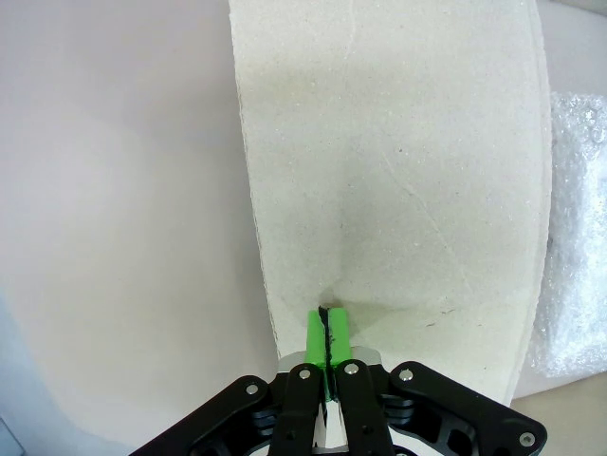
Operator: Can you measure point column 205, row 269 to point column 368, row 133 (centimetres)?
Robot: 14.3 centimetres.
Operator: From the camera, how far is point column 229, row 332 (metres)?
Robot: 0.237 metres.
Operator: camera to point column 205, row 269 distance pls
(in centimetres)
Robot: 22.5 centimetres.
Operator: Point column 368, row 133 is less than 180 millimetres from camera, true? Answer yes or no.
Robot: Yes.
